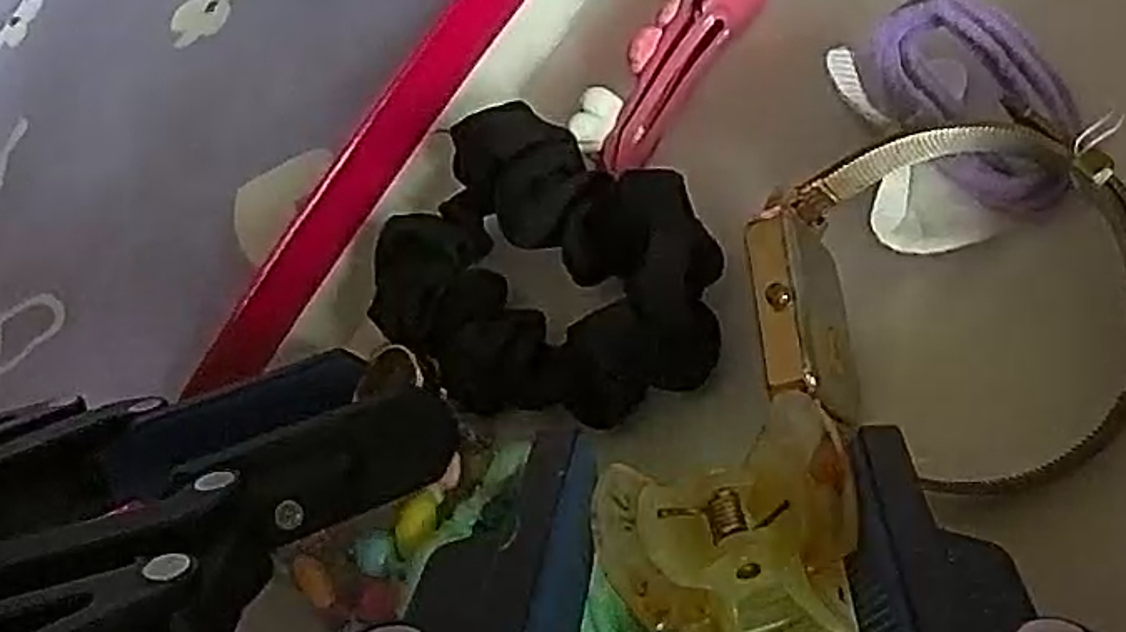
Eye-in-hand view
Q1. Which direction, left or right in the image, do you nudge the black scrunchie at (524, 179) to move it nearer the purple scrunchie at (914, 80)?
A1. right

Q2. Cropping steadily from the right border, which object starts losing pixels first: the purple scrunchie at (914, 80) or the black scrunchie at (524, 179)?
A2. the purple scrunchie

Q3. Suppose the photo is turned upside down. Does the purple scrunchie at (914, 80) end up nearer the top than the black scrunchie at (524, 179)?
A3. no

